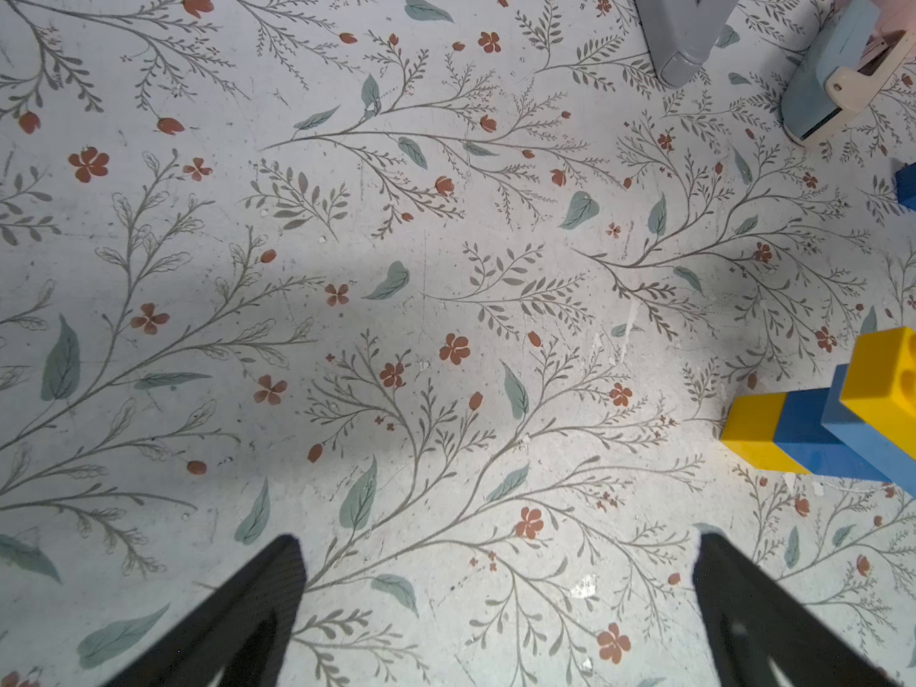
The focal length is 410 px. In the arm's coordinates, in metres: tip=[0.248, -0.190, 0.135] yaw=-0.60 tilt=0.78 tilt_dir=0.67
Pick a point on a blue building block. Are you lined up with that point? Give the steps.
Blue building block: at (847, 439)
Spot straight below the gripper: (428, 494)
Error right in the image ≈ 0.179 m
Error up in the image ≈ 0.024 m
Image right, in the arm's axes = (cos(yaw), sin(yaw)) = (cos(-0.60), sin(-0.60)) = (0.825, -0.565)
Image up, in the arm's axes = (-sin(yaw), cos(yaw)) = (0.565, 0.825)
Move = error right · image right + error up · image up = 0.179 · (0.825, -0.565) + 0.024 · (0.565, 0.825) = (0.161, -0.081) m
Goal = tip + move = (0.248, -0.190) + (0.161, -0.081) = (0.409, -0.271) m
Length of the move = √(0.161² + (-0.081)²) = 0.180 m
Lined up (within 0.02 m)? 0.180 ≥ 0.02, so no
